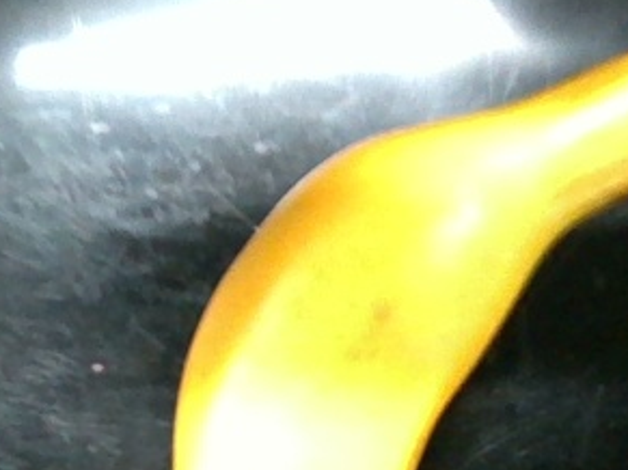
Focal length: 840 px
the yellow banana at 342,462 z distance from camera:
4.4 inches.
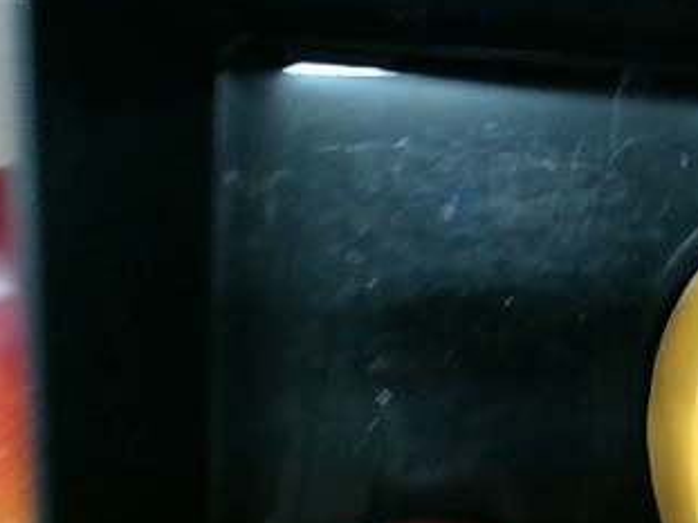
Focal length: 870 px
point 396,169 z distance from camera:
10.3 inches.
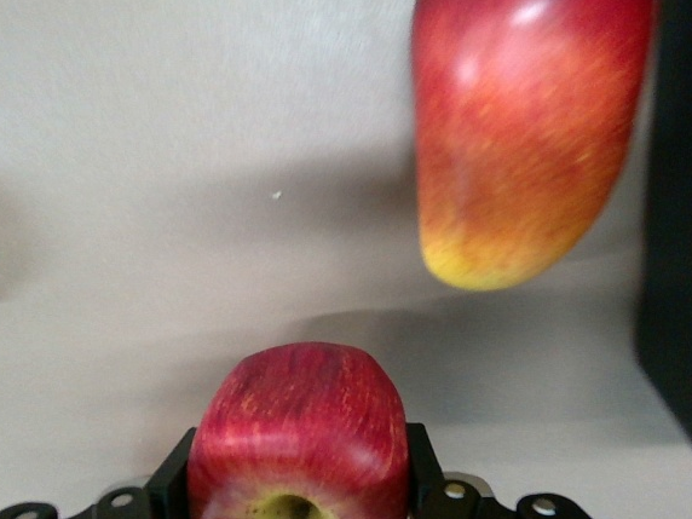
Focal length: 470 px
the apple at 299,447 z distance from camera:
4.4 inches.
